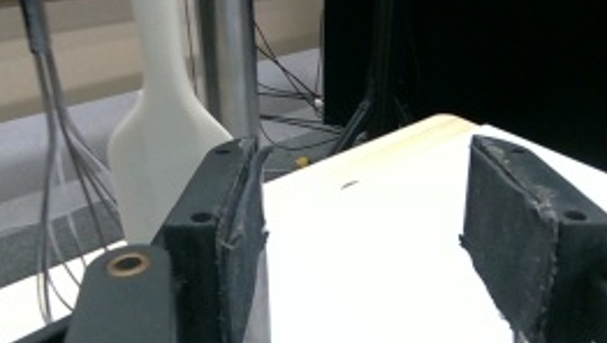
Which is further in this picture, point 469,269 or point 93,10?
point 93,10

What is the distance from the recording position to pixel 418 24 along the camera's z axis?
1.458m

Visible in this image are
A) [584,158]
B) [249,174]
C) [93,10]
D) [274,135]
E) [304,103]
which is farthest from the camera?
[304,103]

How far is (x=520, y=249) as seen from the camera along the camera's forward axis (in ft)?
0.269

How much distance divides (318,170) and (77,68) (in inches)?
43.15

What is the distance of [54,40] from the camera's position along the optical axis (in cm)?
135.3

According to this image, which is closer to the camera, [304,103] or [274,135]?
[274,135]

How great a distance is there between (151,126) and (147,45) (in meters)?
0.020

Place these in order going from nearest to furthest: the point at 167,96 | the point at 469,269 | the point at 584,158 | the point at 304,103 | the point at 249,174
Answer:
the point at 249,174
the point at 167,96
the point at 469,269
the point at 584,158
the point at 304,103

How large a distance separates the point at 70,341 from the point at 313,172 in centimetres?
53.3

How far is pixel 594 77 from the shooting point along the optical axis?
112.1cm

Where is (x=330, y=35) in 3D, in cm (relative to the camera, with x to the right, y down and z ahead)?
(8.3, -41.7, 151.7)

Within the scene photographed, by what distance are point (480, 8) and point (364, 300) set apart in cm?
111.0

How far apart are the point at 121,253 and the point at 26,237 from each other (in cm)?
156.9

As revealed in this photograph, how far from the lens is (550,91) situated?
1215 mm

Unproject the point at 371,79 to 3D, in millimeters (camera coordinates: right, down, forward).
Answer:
(212, -283, 1531)

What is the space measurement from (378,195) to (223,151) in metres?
0.442

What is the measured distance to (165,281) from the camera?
6.7 cm

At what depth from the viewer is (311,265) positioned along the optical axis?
0.437 meters

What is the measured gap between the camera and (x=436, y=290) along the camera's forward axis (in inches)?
16.14

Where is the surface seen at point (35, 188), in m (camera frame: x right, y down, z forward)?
(-0.866, 0.054, 1.659)

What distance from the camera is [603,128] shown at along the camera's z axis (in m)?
1.141

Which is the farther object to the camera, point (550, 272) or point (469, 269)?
point (469, 269)
